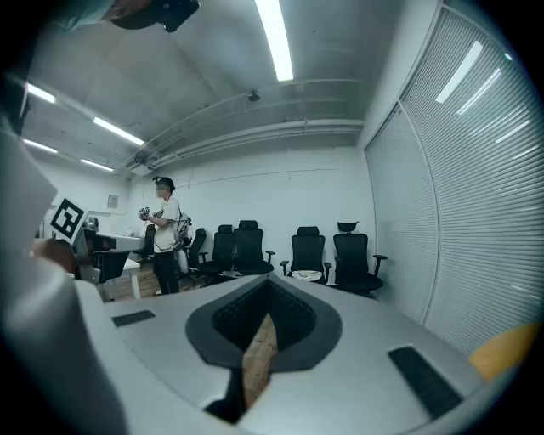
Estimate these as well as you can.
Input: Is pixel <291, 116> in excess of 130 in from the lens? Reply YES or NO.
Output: NO
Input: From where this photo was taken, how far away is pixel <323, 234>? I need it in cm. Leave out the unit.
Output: 203.9
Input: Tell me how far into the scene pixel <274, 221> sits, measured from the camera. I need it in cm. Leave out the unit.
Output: 224.8
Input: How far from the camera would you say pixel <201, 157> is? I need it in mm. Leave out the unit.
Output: 2841
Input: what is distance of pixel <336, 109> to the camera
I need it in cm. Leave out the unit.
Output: 192.1
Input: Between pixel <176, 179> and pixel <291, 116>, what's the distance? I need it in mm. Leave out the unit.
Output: 3243
